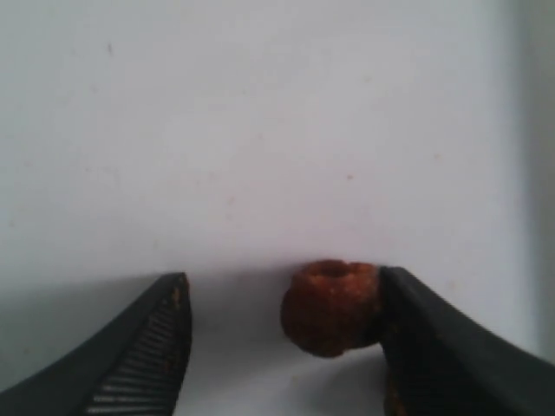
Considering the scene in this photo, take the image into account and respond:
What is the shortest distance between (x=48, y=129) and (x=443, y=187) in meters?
0.10

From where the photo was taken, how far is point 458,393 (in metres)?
0.07

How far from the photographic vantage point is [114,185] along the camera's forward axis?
11.4cm

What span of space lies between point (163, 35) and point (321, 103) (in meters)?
0.04

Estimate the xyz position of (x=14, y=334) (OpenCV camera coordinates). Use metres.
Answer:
(-0.076, 0.042, 0.126)

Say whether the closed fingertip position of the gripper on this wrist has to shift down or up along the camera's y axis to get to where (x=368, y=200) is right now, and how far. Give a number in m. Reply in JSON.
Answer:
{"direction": "up", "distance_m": 0.029}

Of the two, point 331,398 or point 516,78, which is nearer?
point 516,78

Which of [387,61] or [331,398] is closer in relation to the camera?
[387,61]

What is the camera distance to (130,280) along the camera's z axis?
0.12 metres

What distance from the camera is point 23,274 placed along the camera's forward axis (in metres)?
0.12

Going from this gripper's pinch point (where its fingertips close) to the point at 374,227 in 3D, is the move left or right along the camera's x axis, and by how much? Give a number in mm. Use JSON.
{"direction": "right", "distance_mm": 26}

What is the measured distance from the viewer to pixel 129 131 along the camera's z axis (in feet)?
0.36

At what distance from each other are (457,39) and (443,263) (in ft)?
0.20

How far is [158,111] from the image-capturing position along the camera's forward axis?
4.29 inches

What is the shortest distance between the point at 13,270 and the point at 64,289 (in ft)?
0.05

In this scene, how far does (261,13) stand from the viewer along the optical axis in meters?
0.10

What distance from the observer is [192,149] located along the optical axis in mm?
112

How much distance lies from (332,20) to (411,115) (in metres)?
0.03

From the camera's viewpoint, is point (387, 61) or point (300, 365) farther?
point (300, 365)

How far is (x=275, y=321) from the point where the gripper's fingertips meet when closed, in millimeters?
10

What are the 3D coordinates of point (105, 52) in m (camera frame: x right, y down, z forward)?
(-0.042, -0.033, 0.105)

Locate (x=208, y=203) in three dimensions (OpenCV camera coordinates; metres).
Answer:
(-0.018, 0.004, 0.116)

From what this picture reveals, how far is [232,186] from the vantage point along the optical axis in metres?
0.12

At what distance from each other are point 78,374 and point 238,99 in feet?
0.23

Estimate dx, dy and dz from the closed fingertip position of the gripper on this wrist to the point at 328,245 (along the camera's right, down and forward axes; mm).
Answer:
(13, -16, 0)
